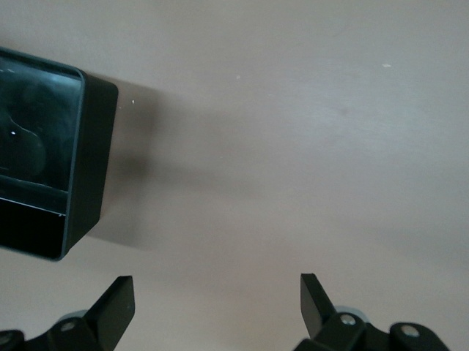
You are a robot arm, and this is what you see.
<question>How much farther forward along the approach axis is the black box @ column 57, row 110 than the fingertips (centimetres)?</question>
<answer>26.5 centimetres.</answer>
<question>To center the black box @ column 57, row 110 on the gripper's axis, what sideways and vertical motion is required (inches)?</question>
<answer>Left: 9.7 inches, then up: 5.0 inches.</answer>
